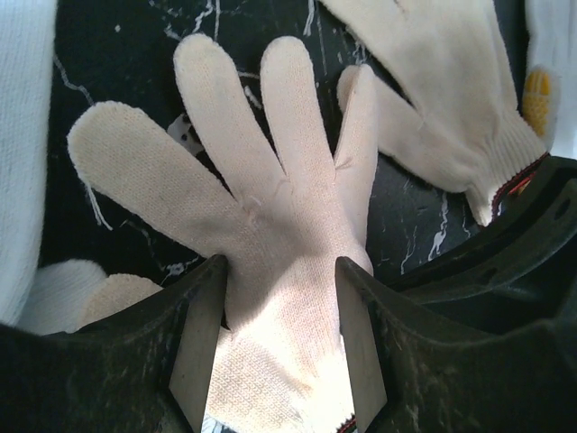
> I need to line up with the white glove at (550,96). How far sideways? Round it.
Right by 7 inches.
> What's the distance to the white glove at (550,96) from the camera position? Round it.
9 inches.
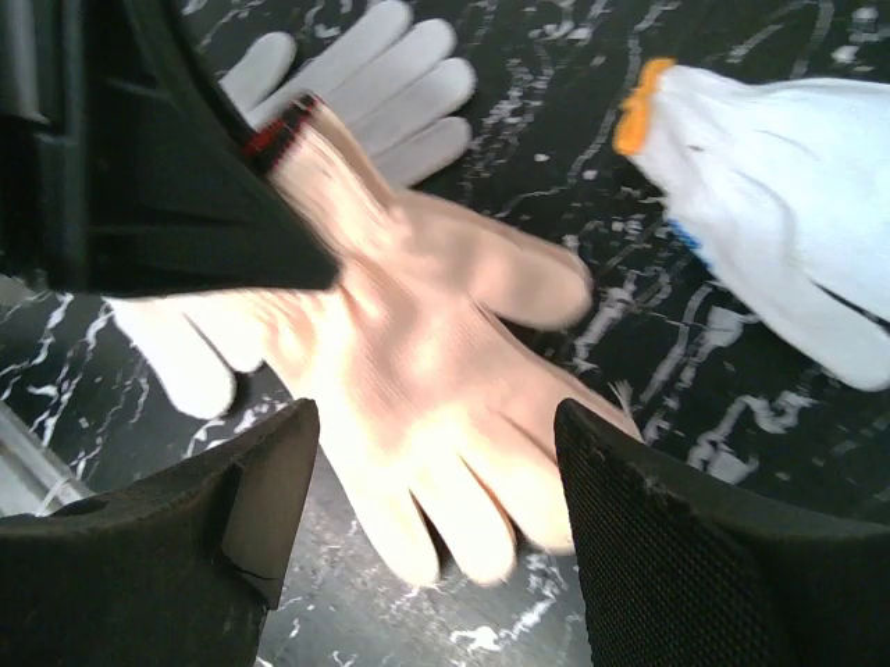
> What's the distance to the cream glove at (437,406) from the camera position? Round it.
9 inches.
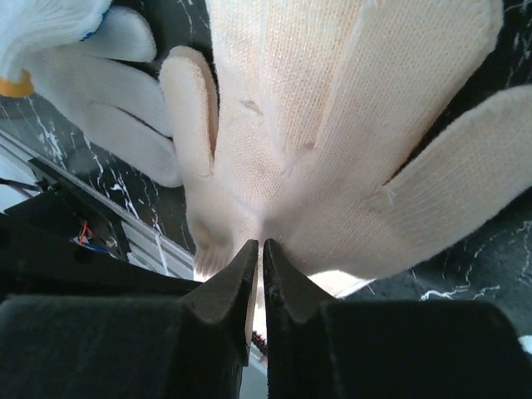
> What's the distance to the orange cuff at (10,89) from the camera position? Round it.
6 inches.
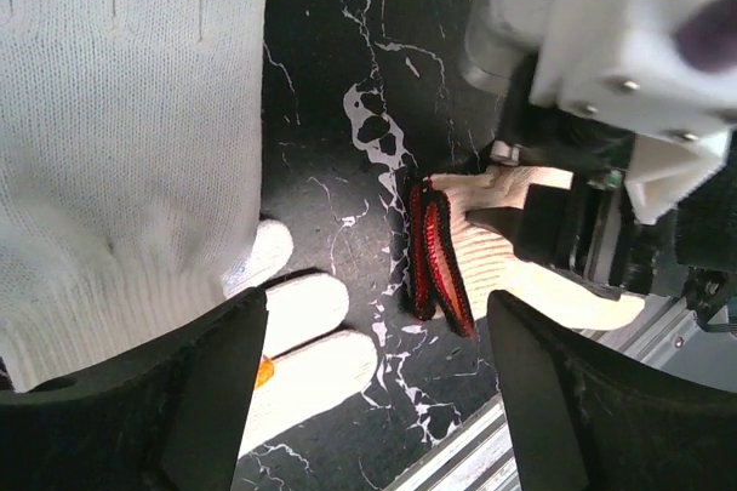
> What's the distance to the glove at (462,262) from the camera position? Round it.
10 inches.
